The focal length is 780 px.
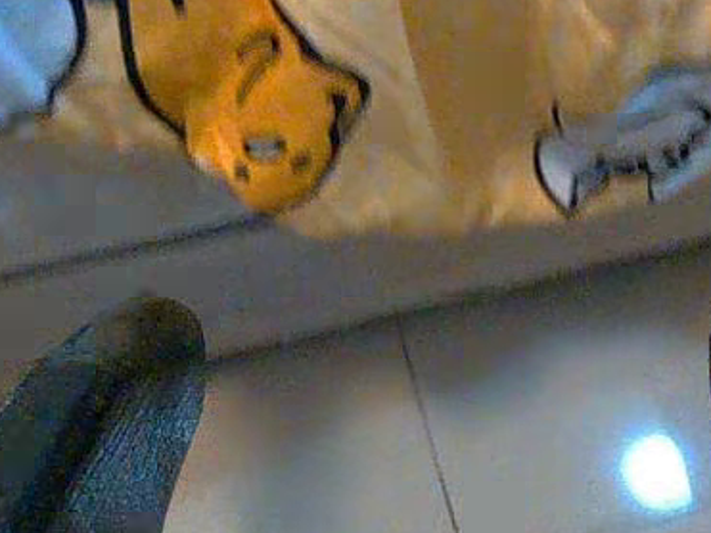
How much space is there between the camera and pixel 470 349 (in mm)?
804

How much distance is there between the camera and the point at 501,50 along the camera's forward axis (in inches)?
17.47

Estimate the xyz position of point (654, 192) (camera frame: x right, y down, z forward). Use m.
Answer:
(0.232, -0.056, 0.592)

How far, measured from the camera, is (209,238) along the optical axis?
23.42 inches

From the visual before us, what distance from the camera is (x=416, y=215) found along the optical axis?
0.490 meters

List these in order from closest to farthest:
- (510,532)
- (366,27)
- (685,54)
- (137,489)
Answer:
(137,489), (366,27), (685,54), (510,532)

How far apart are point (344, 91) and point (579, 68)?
5.39 inches

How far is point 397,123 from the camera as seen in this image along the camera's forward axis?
1.396 ft

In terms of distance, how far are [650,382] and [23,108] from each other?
2.087 feet

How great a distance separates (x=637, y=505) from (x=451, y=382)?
8.35 inches

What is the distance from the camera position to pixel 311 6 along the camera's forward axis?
369mm

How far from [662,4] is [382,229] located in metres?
0.204

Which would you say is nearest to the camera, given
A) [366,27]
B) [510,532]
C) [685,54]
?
[366,27]

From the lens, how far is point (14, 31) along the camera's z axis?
1.224ft

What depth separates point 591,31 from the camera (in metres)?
0.407

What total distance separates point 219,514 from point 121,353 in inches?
27.90

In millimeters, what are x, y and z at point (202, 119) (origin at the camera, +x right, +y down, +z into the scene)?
(-81, -77, 421)

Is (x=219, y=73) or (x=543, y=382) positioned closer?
(x=219, y=73)

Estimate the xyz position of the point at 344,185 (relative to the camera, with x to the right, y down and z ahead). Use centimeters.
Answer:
(-0.6, -4.6, 44.8)

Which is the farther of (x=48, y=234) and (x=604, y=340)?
(x=604, y=340)

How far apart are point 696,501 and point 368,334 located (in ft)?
1.175

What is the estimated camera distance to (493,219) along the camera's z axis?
21.50 inches
